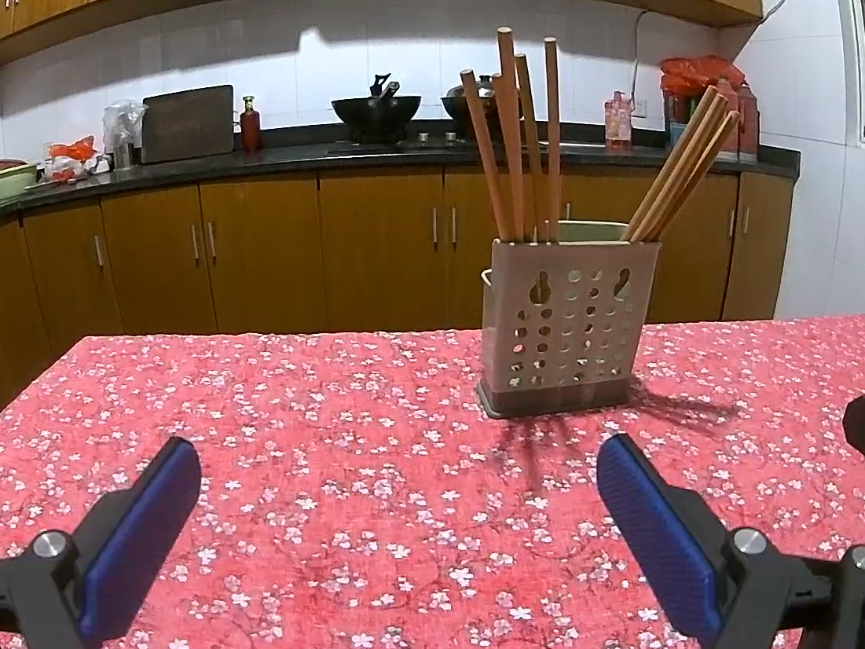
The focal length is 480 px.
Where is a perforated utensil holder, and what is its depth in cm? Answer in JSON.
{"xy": [566, 308], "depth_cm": 34.4}
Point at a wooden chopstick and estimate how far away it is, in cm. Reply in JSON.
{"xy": [500, 215], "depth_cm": 30.8}
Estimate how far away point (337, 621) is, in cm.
20.4
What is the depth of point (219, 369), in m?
0.45
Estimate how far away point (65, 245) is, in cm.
139.8
